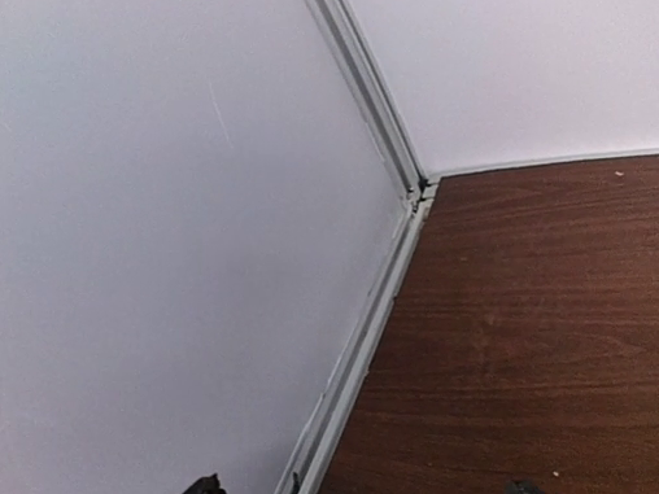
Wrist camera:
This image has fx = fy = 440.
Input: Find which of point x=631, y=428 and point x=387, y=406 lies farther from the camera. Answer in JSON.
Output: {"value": "point x=387, y=406"}
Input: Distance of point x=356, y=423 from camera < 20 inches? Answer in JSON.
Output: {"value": true}
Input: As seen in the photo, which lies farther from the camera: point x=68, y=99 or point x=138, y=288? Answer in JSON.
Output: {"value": "point x=138, y=288"}
